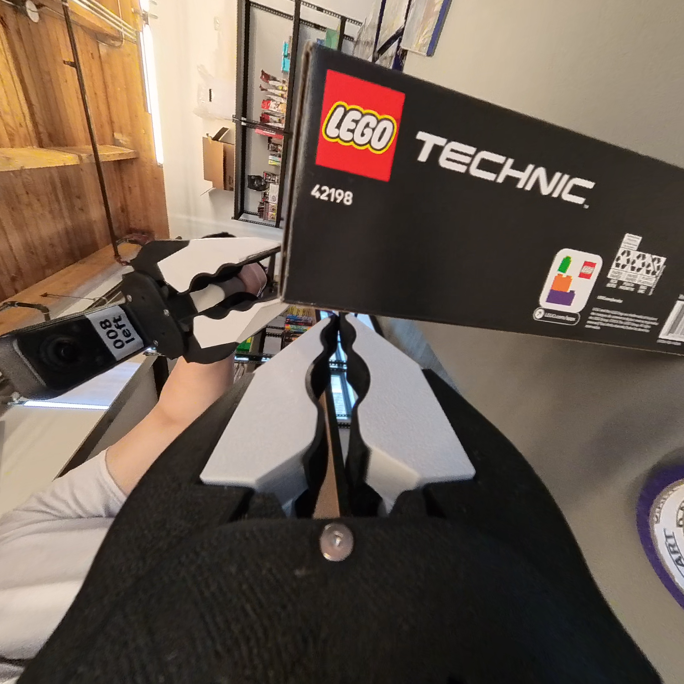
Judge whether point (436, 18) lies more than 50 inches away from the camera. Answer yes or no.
no
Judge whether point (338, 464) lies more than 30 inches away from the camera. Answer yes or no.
yes
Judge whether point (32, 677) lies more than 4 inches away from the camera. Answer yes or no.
no
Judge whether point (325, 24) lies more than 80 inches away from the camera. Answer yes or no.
yes
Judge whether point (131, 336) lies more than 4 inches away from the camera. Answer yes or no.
yes
